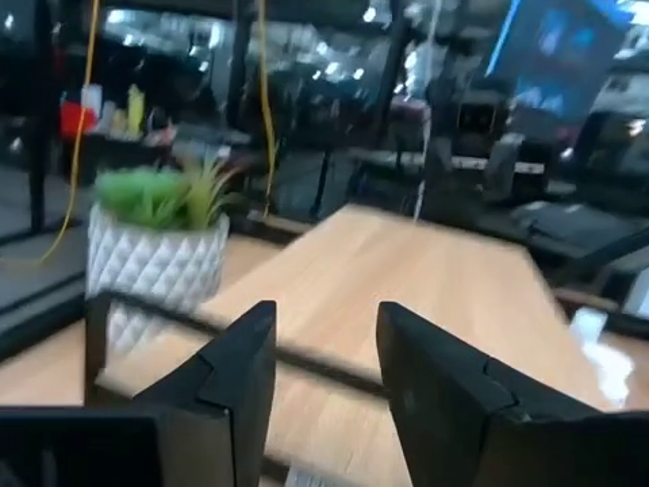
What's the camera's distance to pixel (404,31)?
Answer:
135 centimetres.
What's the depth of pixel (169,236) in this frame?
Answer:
37 centimetres.
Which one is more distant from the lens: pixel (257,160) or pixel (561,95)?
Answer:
Pixel (257,160).
